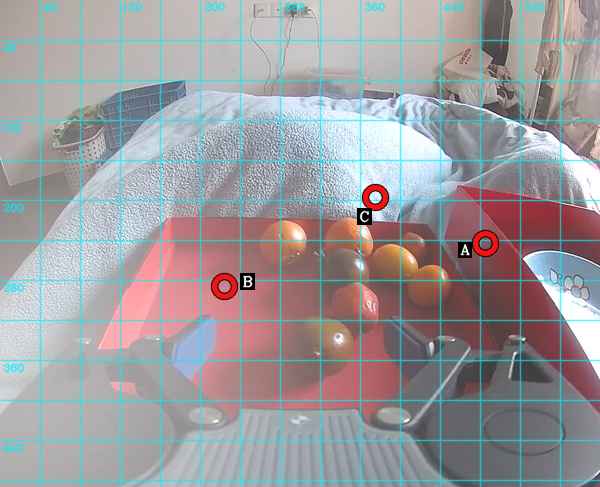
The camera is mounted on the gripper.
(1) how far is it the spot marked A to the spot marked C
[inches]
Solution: 6.4 inches
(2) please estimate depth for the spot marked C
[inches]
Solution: 14.9 inches
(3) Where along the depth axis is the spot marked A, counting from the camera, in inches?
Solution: 9.5 inches
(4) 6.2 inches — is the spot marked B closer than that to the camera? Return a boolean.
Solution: false
